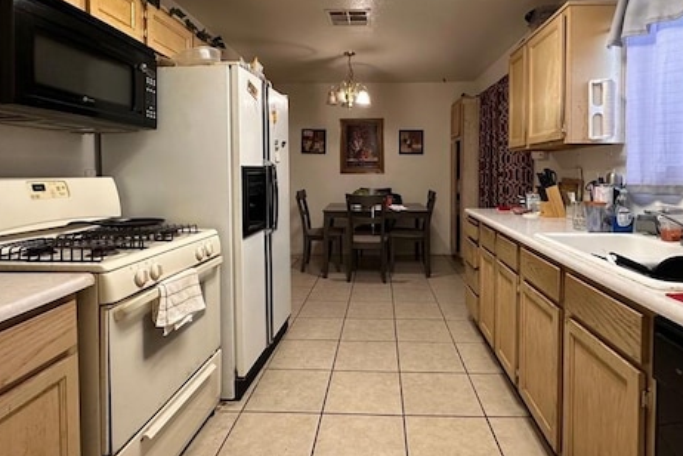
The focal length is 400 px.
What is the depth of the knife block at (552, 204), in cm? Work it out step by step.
Edges: (552, 185), (552, 218)
True size ≈ 22.1 cm
Apparent size = 218 − 185 = 33 px
Depth = focal length × true size ÷ apparent size = 400 × 22.1 ÷ 33 = 267.9 cm
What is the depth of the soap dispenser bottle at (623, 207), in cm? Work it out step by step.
Edges: (621, 187), (621, 233)
True size ≈ 22.5 cm
Apparent size = 233 − 187 = 46 px
Depth = focal length × true size ÷ apparent size = 400 × 22.5 ÷ 46 = 195.7 cm
